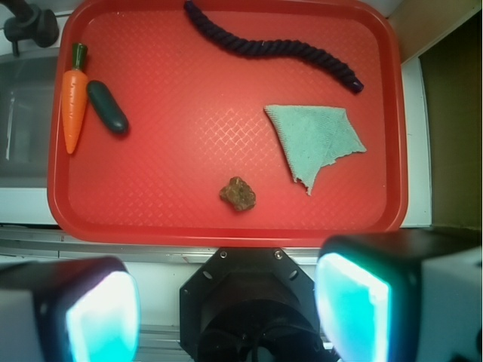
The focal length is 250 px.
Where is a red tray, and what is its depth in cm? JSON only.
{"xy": [166, 204], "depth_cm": 27.9}
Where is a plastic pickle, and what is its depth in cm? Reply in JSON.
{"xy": [106, 106], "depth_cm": 26.5}
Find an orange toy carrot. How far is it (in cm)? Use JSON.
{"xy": [72, 102], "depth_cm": 26.5}
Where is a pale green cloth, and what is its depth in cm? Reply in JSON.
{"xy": [314, 139], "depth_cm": 28.1}
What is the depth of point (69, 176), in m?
0.278
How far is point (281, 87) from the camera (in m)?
0.289
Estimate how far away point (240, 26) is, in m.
0.293
